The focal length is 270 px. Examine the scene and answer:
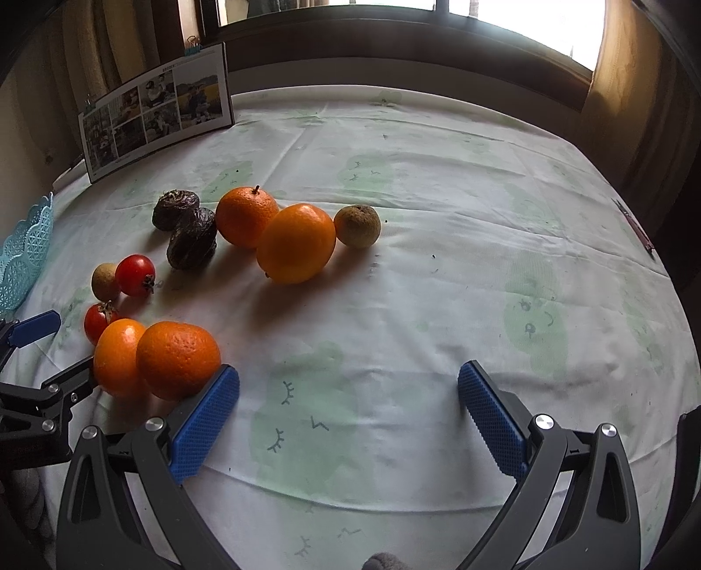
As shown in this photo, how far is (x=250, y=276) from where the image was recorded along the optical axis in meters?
0.147

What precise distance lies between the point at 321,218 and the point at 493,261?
0.108 metres

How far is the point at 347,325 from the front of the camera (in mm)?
128

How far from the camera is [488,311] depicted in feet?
0.427

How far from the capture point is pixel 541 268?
0.484ft

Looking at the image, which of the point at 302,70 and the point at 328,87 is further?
the point at 302,70

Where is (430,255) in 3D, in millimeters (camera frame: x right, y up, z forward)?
(48, 20, 154)

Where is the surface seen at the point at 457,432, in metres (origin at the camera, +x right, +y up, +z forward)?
(0.046, -0.060, 0.096)

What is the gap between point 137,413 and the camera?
3.81 inches

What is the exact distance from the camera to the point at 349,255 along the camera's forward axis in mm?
154

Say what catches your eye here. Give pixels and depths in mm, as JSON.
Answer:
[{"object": "dimpled orange mandarin", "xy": [177, 359], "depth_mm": 87}, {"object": "table", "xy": [438, 272], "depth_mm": 146}]

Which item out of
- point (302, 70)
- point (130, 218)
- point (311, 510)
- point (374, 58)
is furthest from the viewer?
point (302, 70)

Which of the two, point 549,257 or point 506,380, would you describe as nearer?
point 506,380

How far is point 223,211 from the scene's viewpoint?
0.139m

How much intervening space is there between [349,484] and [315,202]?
0.569 ft

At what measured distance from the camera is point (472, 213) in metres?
0.179

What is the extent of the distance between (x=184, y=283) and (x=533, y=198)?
29.1 cm
